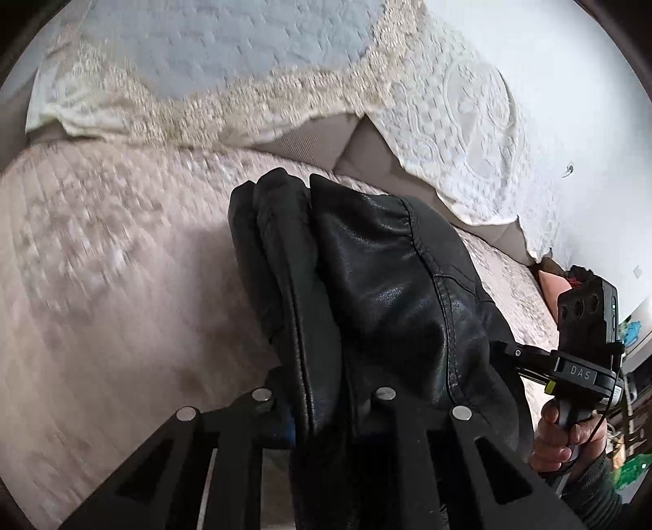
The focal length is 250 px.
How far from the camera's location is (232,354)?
0.575ft

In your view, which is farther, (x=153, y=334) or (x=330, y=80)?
(x=330, y=80)

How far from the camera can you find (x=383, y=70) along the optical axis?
34.5 centimetres

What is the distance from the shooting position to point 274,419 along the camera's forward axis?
0.237 ft

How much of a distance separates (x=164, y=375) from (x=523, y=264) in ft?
4.734

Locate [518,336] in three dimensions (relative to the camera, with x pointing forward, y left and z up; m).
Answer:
(0.439, -0.464, -0.134)

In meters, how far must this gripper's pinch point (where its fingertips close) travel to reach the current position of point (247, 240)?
0.078

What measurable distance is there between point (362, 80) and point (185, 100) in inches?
12.23

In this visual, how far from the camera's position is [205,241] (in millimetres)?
230

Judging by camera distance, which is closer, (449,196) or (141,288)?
(141,288)

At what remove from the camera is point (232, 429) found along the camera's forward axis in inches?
2.45

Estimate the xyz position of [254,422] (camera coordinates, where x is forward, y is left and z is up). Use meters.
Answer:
(0.068, 0.021, -0.046)

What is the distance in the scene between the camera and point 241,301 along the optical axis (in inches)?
8.20

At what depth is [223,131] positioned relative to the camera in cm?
32.4

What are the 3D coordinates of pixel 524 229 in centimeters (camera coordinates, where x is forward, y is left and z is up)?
(77.2, -85.1, 20.8)

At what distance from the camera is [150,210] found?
0.218 meters

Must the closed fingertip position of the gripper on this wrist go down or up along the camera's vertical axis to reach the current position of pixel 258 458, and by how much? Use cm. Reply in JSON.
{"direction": "down", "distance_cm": 1.7}

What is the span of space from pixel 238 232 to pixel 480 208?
0.710 meters

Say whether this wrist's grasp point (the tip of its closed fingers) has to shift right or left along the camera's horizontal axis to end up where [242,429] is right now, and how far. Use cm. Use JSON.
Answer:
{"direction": "left", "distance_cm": 2.4}

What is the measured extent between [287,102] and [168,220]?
0.271 m

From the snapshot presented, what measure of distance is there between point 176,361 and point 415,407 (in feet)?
0.511

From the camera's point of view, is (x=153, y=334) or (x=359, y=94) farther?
(x=359, y=94)

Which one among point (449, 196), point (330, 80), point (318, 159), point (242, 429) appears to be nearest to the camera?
point (242, 429)

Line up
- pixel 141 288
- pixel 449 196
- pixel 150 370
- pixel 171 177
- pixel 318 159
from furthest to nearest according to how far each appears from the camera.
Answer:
pixel 449 196
pixel 318 159
pixel 171 177
pixel 141 288
pixel 150 370

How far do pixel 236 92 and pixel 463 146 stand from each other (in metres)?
0.519

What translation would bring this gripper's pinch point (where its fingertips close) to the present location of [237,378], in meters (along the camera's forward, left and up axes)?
(0.035, 0.061, -0.038)

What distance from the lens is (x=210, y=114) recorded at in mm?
295
